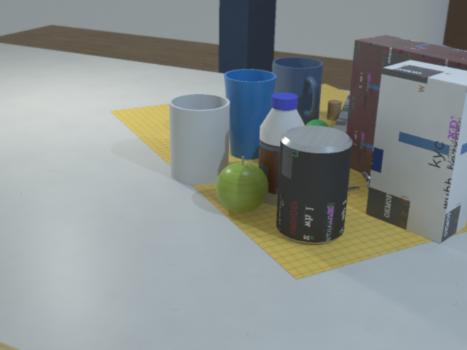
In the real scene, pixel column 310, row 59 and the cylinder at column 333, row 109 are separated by 3.7 inches, point to point.
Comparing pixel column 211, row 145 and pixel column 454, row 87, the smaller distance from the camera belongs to pixel column 454, row 87.
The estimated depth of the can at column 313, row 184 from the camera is 24.8 inches.
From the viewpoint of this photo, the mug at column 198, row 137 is 30.5 inches away.
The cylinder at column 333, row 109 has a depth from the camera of 41.1 inches.
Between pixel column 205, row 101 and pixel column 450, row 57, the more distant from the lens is pixel column 205, row 101.
